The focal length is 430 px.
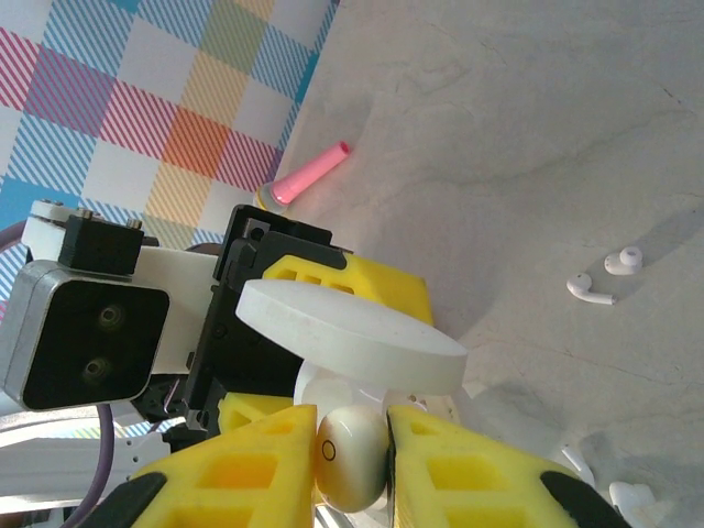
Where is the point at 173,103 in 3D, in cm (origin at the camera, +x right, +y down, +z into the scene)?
(-26.0, -24.3, 64.5)

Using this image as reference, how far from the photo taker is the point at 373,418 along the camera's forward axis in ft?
0.274

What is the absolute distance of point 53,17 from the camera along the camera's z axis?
53.7 cm

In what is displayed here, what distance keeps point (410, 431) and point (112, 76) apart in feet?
2.228

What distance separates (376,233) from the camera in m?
0.492

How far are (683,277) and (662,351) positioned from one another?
0.048 meters

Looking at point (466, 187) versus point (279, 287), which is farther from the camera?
point (466, 187)

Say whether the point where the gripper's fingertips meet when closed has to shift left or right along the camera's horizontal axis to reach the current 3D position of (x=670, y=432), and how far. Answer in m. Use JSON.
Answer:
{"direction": "right", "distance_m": 0.192}

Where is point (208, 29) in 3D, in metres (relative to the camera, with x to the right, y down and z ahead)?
(-0.206, -0.352, 0.638)

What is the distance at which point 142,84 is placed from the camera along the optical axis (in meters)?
0.613

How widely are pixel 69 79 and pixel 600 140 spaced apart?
627 mm

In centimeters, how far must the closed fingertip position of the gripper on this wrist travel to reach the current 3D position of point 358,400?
0.7

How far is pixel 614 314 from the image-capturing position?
292 millimetres

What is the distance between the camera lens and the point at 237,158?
726mm

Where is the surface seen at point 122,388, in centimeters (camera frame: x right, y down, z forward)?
(-7.5, 4.1, 14.3)

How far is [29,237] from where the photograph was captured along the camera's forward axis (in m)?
0.152

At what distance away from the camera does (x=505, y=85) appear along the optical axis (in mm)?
400

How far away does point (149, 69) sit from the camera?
0.612 metres

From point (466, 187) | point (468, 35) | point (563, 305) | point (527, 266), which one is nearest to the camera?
point (563, 305)

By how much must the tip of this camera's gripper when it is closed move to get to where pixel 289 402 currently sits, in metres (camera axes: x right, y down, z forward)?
(-0.022, 0.015, 0.064)

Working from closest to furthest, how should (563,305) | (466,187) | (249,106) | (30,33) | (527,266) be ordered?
(563,305) < (527,266) < (466,187) < (30,33) < (249,106)

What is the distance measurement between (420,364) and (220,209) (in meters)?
0.699

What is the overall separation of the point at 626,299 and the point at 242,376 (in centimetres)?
25.9

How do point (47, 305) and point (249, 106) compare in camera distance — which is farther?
point (249, 106)

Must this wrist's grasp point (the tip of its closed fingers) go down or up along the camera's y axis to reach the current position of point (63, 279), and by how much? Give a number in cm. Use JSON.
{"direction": "up", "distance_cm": 3.1}

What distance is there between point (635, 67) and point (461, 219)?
0.566ft
